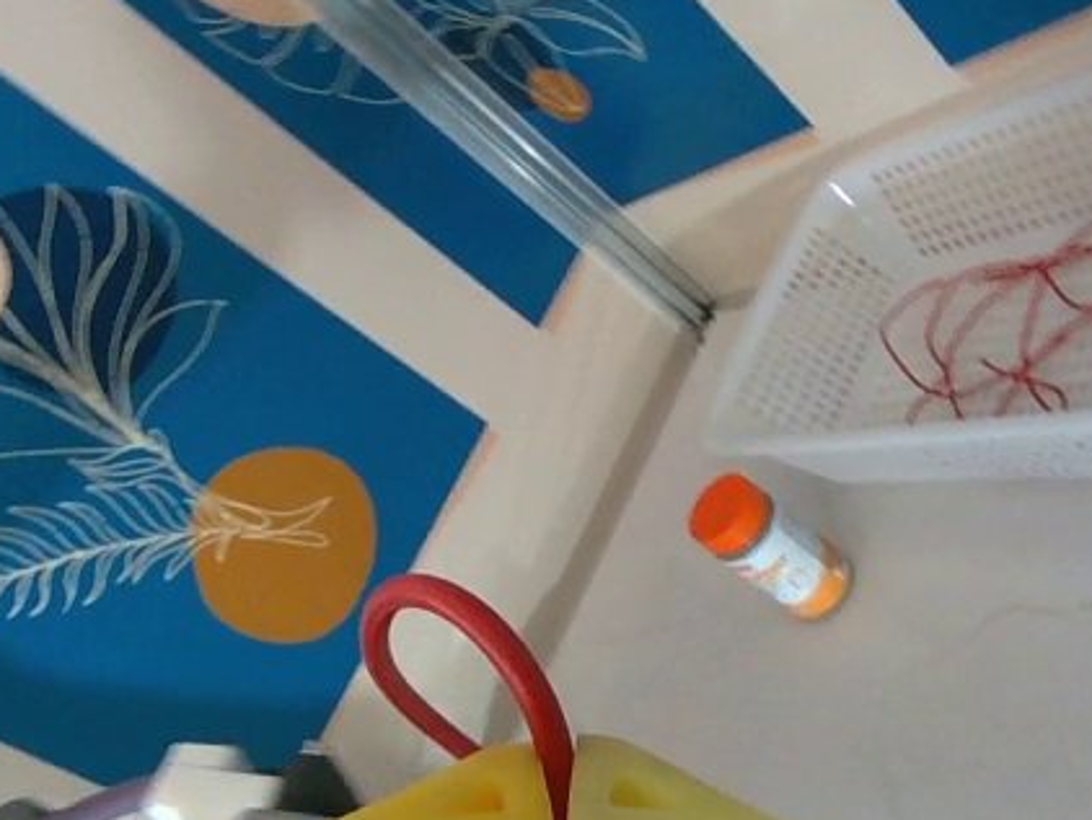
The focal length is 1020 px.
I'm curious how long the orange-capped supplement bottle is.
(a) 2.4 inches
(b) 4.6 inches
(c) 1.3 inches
(b)
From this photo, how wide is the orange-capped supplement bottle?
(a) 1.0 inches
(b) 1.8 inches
(b)
